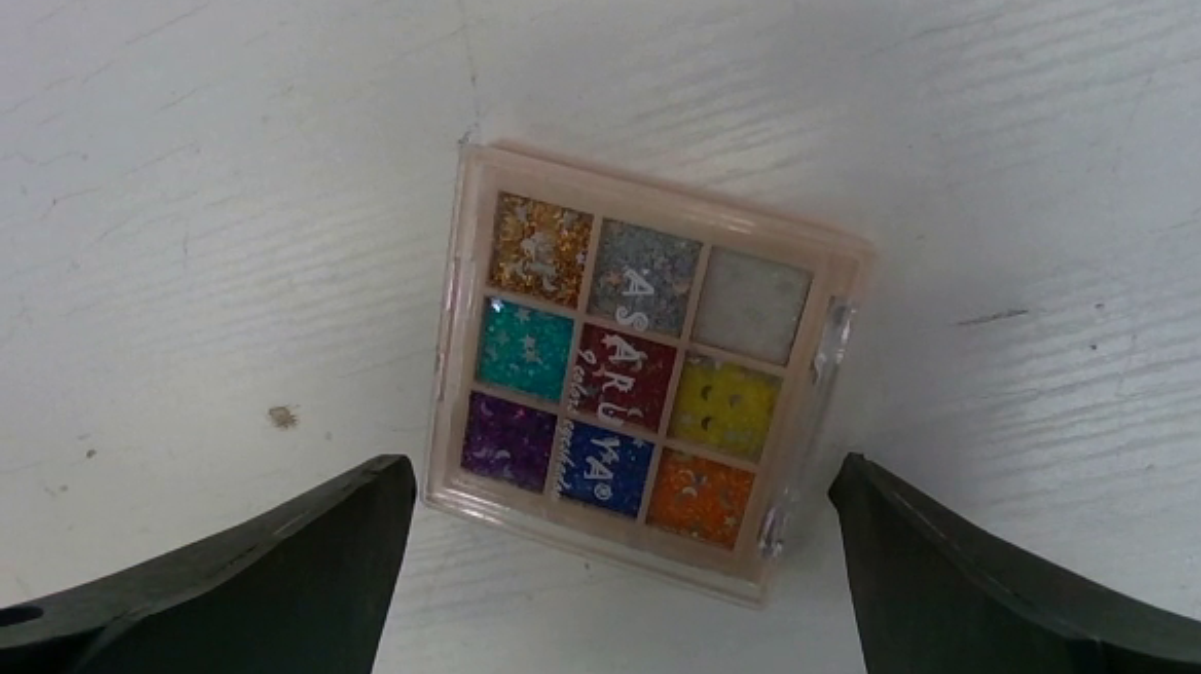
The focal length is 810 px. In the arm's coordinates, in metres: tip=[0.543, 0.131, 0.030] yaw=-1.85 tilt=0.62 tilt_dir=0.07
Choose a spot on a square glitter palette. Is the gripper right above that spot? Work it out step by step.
Square glitter palette: pixel (642, 338)
Spot straight below the gripper: (628, 474)
Error right in the picture: about 0.003 m
Error up in the picture: about 0.027 m
Picture right, in the arm's axes = (cos(yaw), sin(yaw)) = (cos(-1.85), sin(-1.85)) = (-0.276, -0.961)
Picture up, in the arm's axes = (-sin(yaw), cos(yaw)) = (0.961, -0.276)
Move = error right * picture right + error up * picture up = 0.003 * (-0.276, -0.961) + 0.027 * (0.961, -0.276) = (0.025, -0.010) m
New position = tip + move = (0.543, 0.131) + (0.025, -0.010) = (0.568, 0.121) m
Length of the move = sqrt(0.025^2 + (-0.010)^2) = 0.027 m
Lined up (within 0.02 m)? 0.027 >= 0.02, so no
